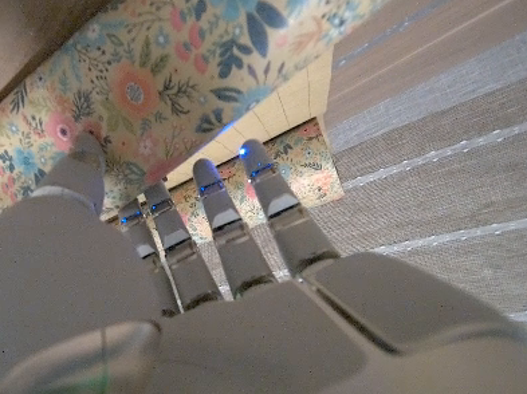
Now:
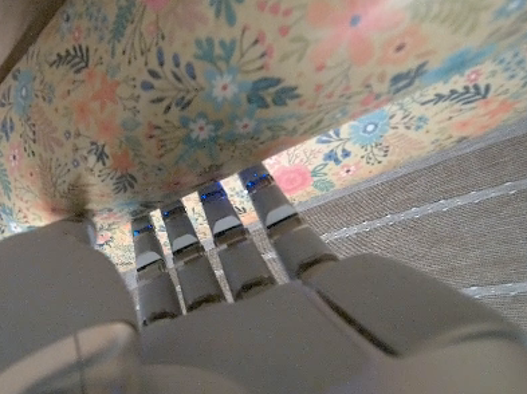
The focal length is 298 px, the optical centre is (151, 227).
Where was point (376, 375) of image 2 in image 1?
on the gripper
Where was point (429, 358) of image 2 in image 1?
on the gripper
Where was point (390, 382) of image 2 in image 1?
on the gripper
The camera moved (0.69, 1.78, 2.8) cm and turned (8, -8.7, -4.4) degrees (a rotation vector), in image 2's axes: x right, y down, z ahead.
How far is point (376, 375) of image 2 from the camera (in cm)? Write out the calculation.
In image 1: it moves with the camera, so can't triangulate
Depth ≈ 5.0 cm
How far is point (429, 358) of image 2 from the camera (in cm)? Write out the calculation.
In image 1: it moves with the camera, so can't triangulate
Depth ≈ 4.9 cm
